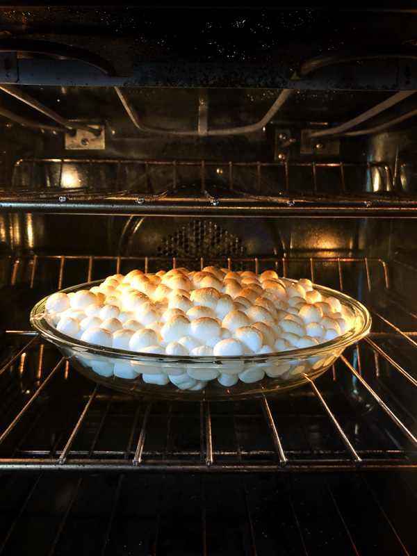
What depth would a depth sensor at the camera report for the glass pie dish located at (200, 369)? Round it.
49 cm
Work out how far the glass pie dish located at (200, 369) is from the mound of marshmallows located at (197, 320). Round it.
6 cm
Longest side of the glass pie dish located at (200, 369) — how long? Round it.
24 cm
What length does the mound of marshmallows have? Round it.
25 cm
